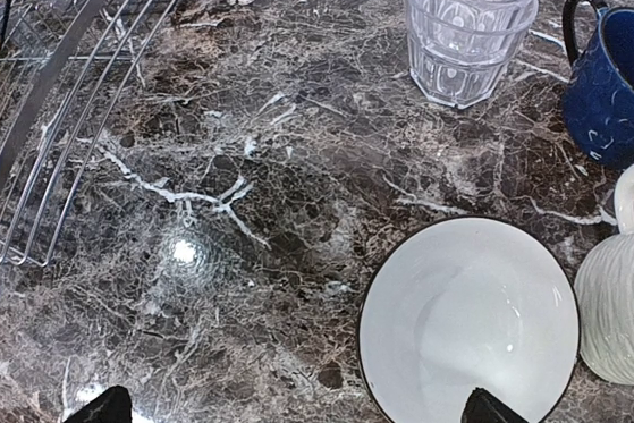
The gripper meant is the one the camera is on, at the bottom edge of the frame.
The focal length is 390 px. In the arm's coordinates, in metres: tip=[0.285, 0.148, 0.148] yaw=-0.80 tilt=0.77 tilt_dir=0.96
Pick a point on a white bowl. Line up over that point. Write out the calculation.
White bowl: pixel (470, 306)
Going straight down, the gripper lands at: (340, 372)
Error right in the image ≈ 0.067 m
Error up in the image ≈ 0.032 m
Image right, in the arm's axes = (cos(yaw), sin(yaw)) = (cos(-0.80), sin(-0.80)) = (0.697, -0.717)
Image up, in the arm's axes = (-sin(yaw), cos(yaw)) = (0.717, 0.697)
Move = error right · image right + error up · image up = 0.067 · (0.697, -0.717) + 0.032 · (0.717, 0.697) = (0.070, -0.026) m
Target = tip + move = (0.285, 0.148) + (0.070, -0.026) = (0.355, 0.122) m
Length of the move = √(0.070² + (-0.026)²) = 0.075 m
Already lined up (within 0.02 m)? 0.075 ≥ 0.02, so no
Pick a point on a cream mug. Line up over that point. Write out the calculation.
Cream mug: pixel (623, 276)
Going straight down, the gripper lands at: (340, 372)
Error right in the image ≈ 0.156 m
Error up in the image ≈ 0.038 m
Image right, in the arm's axes = (cos(yaw), sin(yaw)) = (cos(-0.80), sin(-0.80)) = (0.697, -0.717)
Image up, in the arm's axes = (-sin(yaw), cos(yaw)) = (0.717, 0.697)
Move = error right · image right + error up · image up = 0.156 · (0.697, -0.717) + 0.038 · (0.717, 0.697) = (0.136, -0.085) m
Target = tip + move = (0.285, 0.148) + (0.136, -0.085) = (0.421, 0.063) m
Length of the move = √(0.136² + (-0.085)²) = 0.160 m
Already lined up (within 0.02 m)? 0.160 ≥ 0.02, so no
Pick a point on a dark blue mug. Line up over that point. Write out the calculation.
Dark blue mug: pixel (616, 102)
Going straight down, the gripper lands at: (340, 372)
Error right in the image ≈ 0.178 m
Error up in the image ≈ 0.136 m
Image right, in the arm's axes = (cos(yaw), sin(yaw)) = (cos(-0.80), sin(-0.80)) = (0.697, -0.717)
Image up, in the arm's axes = (-sin(yaw), cos(yaw)) = (0.717, 0.697)
Move = error right · image right + error up · image up = 0.178 · (0.697, -0.717) + 0.136 · (0.717, 0.697) = (0.222, -0.033) m
Target = tip + move = (0.285, 0.148) + (0.222, -0.033) = (0.507, 0.115) m
Length of the move = √(0.222² + (-0.033)²) = 0.224 m
Already lined up (within 0.02 m)? 0.224 ≥ 0.02, so no
